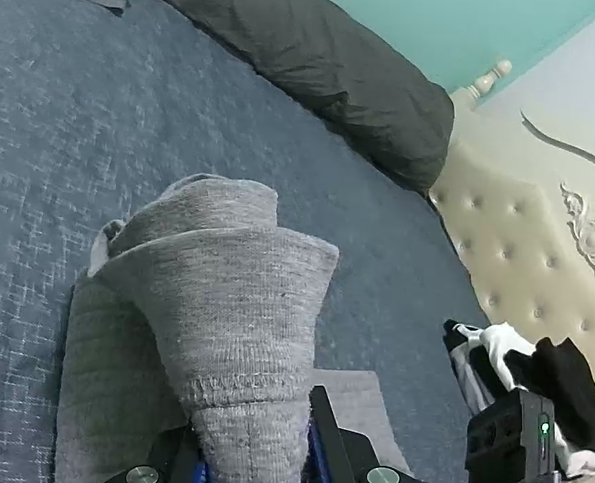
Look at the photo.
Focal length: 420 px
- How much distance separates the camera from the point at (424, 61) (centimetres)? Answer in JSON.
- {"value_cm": 125.5}
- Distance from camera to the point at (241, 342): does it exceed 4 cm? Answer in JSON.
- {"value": true}
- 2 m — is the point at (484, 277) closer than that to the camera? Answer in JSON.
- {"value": true}
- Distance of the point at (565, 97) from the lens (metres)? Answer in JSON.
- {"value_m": 1.173}
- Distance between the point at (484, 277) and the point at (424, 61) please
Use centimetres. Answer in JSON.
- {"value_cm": 70.8}
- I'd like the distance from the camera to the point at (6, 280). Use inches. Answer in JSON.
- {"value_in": 7.8}
